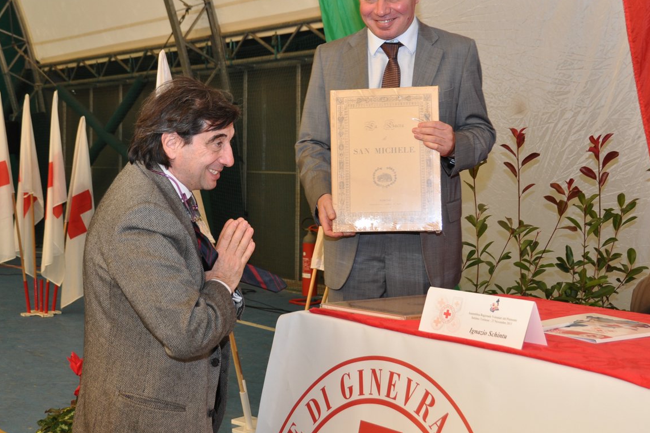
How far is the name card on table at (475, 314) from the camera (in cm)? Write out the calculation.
Edges: (422, 310), (544, 333)
True span ≈ 23.4 cm
Apparent span = sqrt((544 - 422)^2 + (333 - 310)^2) = 124 px
Focal length ≈ 740 px
Depth = focal length * true span / apparent span = 740 * 23.4 / 124 = 139.6 cm
